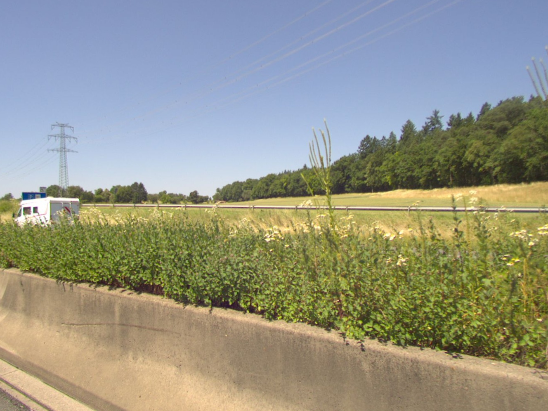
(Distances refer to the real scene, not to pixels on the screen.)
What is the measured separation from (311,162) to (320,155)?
93 mm

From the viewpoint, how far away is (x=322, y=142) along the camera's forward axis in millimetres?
3091

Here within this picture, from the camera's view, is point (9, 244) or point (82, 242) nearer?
point (82, 242)

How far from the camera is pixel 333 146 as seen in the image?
303 cm

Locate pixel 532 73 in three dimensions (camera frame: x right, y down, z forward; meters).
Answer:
(1.55, -0.78, 2.68)

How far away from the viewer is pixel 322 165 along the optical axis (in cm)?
316

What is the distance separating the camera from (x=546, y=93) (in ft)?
8.89

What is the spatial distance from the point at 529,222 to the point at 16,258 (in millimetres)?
23319

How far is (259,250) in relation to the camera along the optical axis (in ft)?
13.3

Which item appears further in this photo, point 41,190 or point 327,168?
point 41,190

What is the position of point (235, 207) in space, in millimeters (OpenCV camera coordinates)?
(-3216, 130, 34147)

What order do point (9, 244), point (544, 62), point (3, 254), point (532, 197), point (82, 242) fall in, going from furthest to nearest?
point (532, 197) > point (9, 244) > point (3, 254) > point (82, 242) > point (544, 62)

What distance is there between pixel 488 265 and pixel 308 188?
153cm

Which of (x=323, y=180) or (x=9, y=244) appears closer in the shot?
(x=323, y=180)

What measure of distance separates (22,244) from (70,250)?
2.92 ft

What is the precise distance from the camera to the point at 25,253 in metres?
4.22

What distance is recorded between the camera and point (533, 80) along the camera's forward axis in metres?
2.69

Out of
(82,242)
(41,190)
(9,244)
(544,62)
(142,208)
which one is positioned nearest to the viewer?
(544,62)

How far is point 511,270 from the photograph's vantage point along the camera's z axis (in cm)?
299

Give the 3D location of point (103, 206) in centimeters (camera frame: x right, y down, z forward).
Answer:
(-1977, 4, 4588)

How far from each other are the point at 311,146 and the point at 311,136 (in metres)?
0.12

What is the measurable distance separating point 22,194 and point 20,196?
1.15 ft

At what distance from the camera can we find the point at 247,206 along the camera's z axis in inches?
1312
